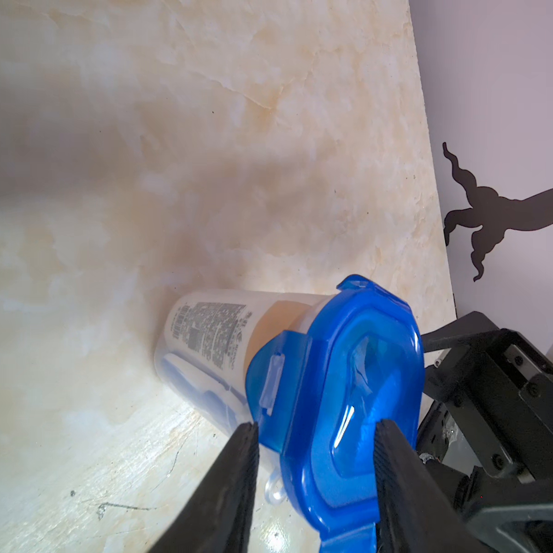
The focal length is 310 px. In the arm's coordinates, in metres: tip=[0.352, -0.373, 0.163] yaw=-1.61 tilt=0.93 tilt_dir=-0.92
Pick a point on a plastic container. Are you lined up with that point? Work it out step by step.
Plastic container: pixel (203, 387)
Going straight down, the gripper lands at: (310, 438)
Error right in the image ~ 0.002 m
Error up in the image ~ -0.001 m
Image right, in the arm's axes = (cos(yaw), sin(yaw)) = (cos(-1.61), sin(-1.61)) = (-0.039, -0.999)
Image up, in the arm's axes = (-sin(yaw), cos(yaw)) = (0.999, -0.039)
Move = error right * image right + error up * image up = 0.002 * (-0.039, -0.999) + (-0.001) * (0.999, -0.039) = (-0.001, -0.002) m
Goal = tip + move = (0.352, -0.373) + (-0.001, -0.002) = (0.351, -0.375) m
Distance to move = sqrt((-0.001)**2 + (-0.002)**2) = 0.002 m
Lined up (within 0.02 m)? 0.002 < 0.02, so yes
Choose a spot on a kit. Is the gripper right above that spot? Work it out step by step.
Kit: pixel (203, 330)
Going straight down, the gripper lands at: (310, 438)
Error right in the image ~ 0.005 m, ignoring height (the point only appears left of the landing spot because of the viewpoint)
Error up in the image ~ 0.024 m
Image right, in the arm's axes = (cos(yaw), sin(yaw)) = (cos(-1.61), sin(-1.61)) = (-0.039, -0.999)
Image up, in the arm's axes = (-sin(yaw), cos(yaw)) = (0.999, -0.039)
Move = error right * image right + error up * image up = 0.005 * (-0.039, -0.999) + 0.024 * (0.999, -0.039) = (0.024, -0.006) m
Goal = tip + move = (0.352, -0.373) + (0.024, -0.006) = (0.376, -0.379) m
Distance to move = sqrt(0.024**2 + (-0.006)**2) = 0.025 m
Lined up (within 0.02 m)? 0.025 >= 0.02, so no
